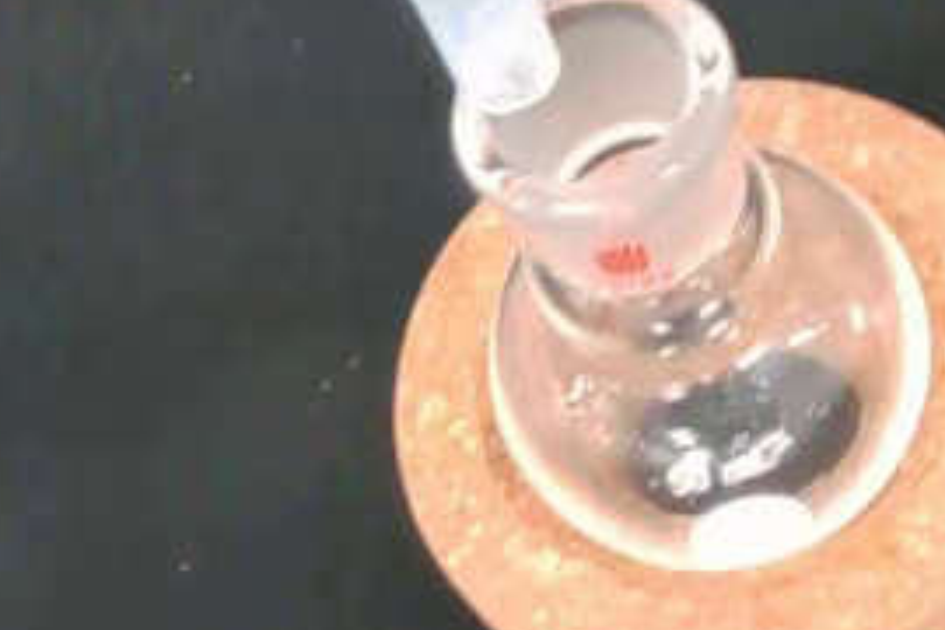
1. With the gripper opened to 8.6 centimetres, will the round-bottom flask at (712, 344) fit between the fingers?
Yep
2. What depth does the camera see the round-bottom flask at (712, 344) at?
23 centimetres
